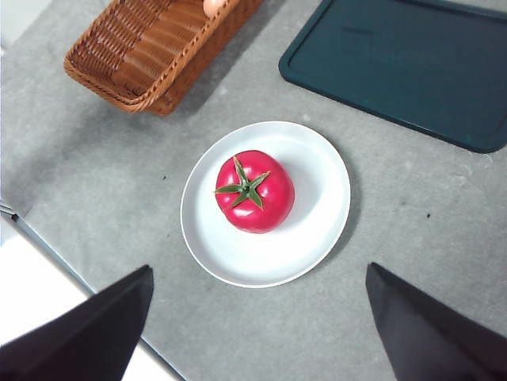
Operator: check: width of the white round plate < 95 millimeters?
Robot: No.
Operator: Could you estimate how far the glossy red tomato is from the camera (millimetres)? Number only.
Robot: 324
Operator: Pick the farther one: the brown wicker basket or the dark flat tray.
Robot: brown wicker basket
